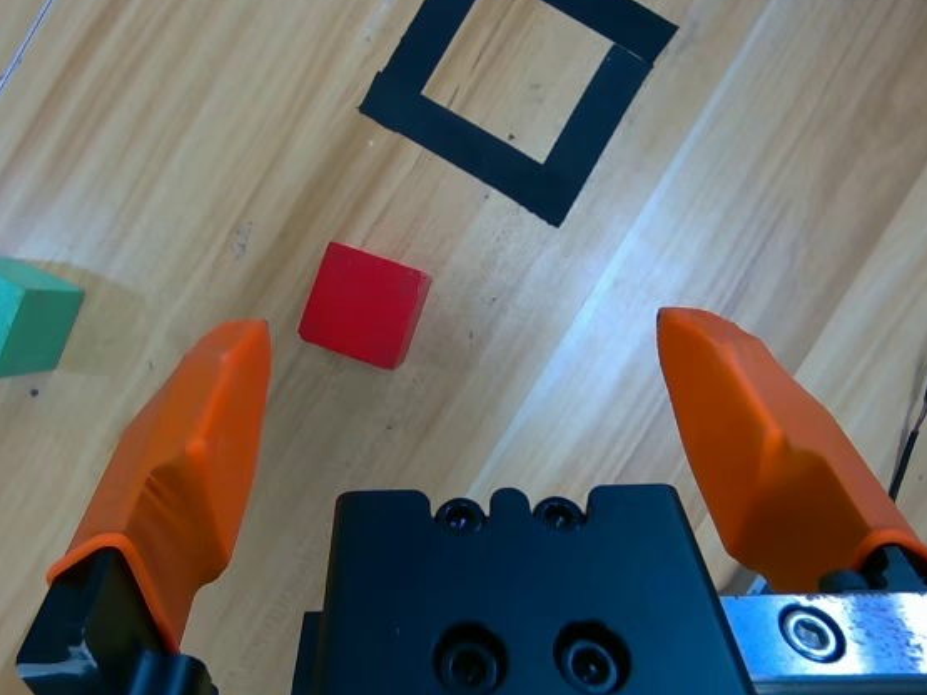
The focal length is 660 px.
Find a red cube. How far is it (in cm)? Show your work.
Location: (364, 304)
Edges: (312, 288), (416, 324)
Size in pixels = √((416 - 312)² + (324 - 288)²) = 110 px
Actual size ≈ 4.3 cm
Distance = focal length × actual size / size in pixels = 660 × 4.3 / 110 = 25.8 cm
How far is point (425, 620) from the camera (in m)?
0.067
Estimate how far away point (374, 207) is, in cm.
29.3
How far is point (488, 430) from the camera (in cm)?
28.9
